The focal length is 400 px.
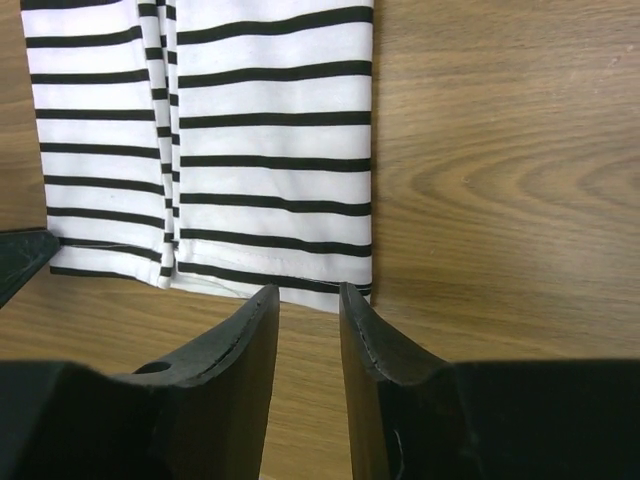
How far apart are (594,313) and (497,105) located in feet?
0.289

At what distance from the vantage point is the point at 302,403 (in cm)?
21.6

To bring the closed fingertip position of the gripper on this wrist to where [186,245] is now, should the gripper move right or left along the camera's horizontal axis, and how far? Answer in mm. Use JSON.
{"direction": "left", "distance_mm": 68}

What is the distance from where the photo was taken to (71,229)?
24.3 cm

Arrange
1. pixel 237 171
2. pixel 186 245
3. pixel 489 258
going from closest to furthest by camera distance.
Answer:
1. pixel 489 258
2. pixel 237 171
3. pixel 186 245

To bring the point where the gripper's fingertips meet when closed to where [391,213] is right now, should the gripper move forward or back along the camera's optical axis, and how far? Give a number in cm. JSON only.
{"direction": "forward", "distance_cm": 2.2}

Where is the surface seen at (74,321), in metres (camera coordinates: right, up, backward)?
(-0.175, -0.056, -0.276)

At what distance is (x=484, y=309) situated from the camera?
166mm

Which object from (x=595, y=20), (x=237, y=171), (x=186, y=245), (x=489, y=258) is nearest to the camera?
(x=595, y=20)

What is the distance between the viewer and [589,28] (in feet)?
0.428

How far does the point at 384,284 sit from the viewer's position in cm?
18.1

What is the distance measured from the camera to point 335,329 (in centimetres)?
19.7

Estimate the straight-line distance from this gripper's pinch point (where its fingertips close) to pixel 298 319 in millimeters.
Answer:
59

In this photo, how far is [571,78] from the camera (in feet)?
0.444

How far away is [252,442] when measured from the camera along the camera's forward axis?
0.095m

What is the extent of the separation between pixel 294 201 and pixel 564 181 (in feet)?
0.358

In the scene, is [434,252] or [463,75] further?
[434,252]

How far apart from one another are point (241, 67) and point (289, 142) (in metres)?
0.040

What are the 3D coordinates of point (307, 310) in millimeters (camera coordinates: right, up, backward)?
(-7, -34, -200)

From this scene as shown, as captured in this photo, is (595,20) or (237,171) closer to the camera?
(595,20)

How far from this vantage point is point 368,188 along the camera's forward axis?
0.557ft

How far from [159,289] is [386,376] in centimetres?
20.2

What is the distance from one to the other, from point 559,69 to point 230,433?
0.152m

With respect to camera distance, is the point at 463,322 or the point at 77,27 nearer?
the point at 463,322

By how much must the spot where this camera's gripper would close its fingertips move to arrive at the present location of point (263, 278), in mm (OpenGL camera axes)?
(-24, 2, -47)

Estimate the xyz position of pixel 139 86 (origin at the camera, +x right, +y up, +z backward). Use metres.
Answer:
(-0.093, 0.079, -0.199)
